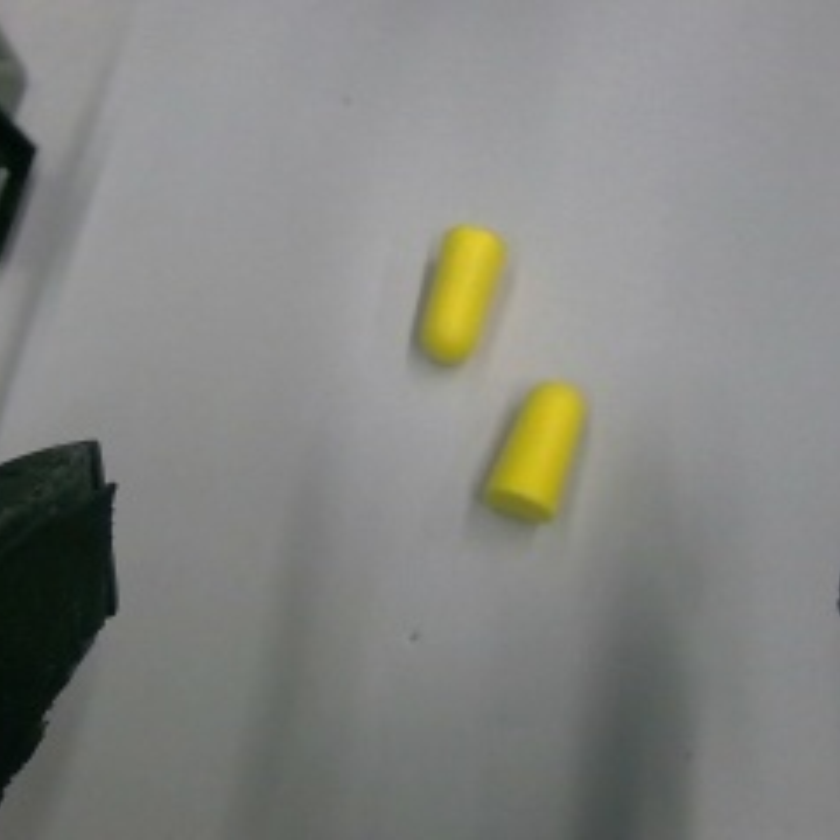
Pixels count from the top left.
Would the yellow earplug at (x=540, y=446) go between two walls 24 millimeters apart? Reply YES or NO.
YES
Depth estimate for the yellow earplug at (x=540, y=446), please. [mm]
128 millimeters
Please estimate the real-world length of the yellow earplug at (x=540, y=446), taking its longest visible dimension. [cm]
2.5 centimeters
